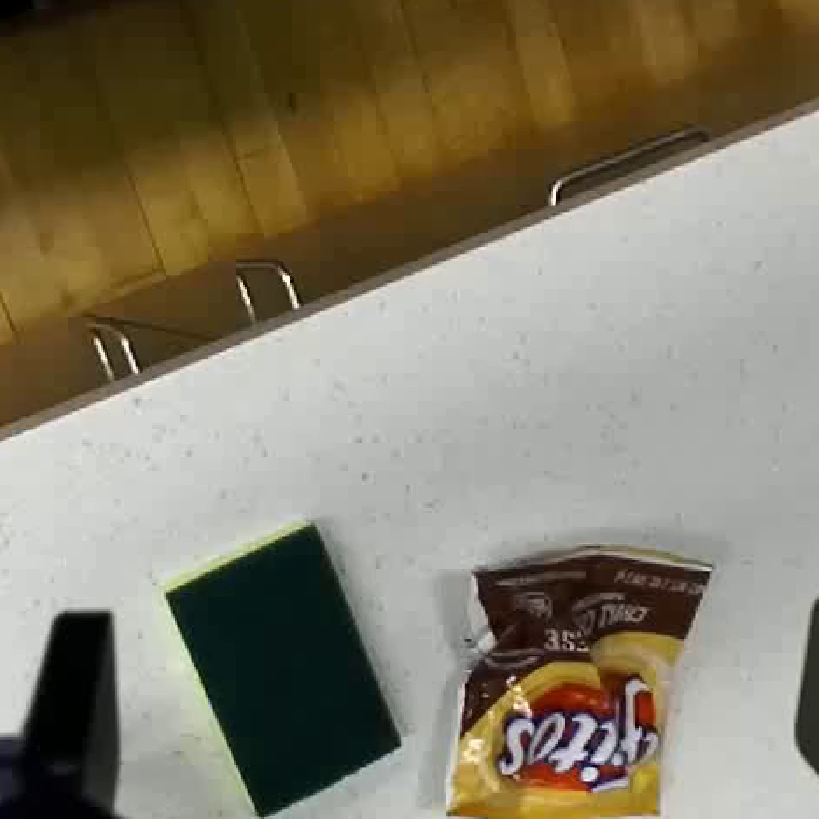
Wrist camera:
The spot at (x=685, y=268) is 0 centimeters above the work surface.
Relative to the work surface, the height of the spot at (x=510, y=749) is 3 centimeters.
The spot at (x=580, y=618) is 3 centimeters above the work surface.
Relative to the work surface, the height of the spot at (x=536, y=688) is 3 centimeters.
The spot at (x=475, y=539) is 0 centimeters above the work surface.
